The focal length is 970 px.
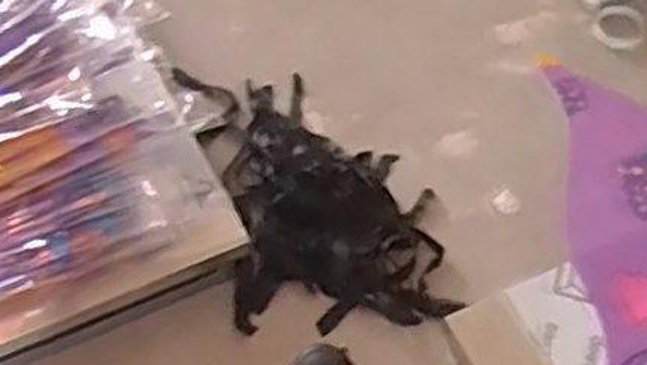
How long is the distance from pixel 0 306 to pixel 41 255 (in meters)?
0.08

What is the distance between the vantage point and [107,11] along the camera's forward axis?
130.3 centimetres

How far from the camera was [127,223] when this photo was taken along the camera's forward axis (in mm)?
1161

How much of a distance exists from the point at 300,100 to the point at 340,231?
0.26 m

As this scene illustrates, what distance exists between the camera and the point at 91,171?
118.5cm

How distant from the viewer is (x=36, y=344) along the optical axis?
1.17 metres

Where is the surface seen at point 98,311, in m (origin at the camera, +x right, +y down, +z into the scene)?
(-0.275, 0.159, 1.192)

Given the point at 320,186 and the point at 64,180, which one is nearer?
the point at 64,180

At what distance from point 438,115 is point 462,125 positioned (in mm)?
41

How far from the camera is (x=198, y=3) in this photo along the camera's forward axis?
1.64 meters

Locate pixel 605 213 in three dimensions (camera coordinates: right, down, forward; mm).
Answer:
(247, 27, 835)

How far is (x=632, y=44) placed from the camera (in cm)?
153.4

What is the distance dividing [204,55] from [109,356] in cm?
57.9

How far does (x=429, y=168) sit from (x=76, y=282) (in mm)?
544

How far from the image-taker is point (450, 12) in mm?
1604

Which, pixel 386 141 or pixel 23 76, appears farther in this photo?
pixel 386 141

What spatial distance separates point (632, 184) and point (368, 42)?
32.43 inches

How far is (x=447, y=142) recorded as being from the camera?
56.25 inches

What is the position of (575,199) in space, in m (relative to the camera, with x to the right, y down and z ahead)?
(0.223, 0.015, 0.846)

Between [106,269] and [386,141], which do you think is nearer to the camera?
[106,269]

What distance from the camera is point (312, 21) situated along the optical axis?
162.4 centimetres
